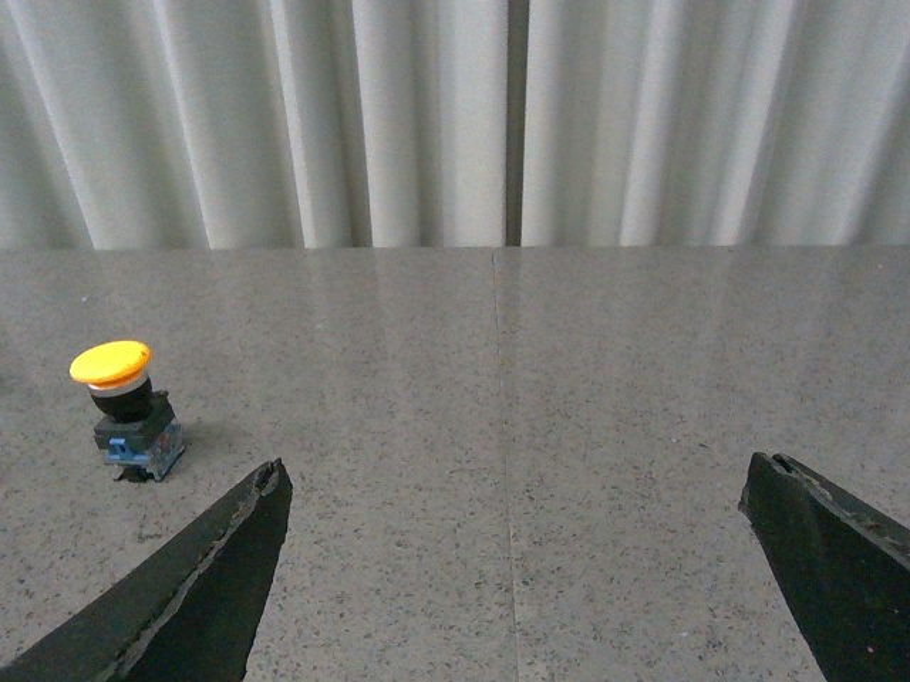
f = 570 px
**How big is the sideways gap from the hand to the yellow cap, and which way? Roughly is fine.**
Left 188 mm

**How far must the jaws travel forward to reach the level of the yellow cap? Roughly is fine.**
176 mm

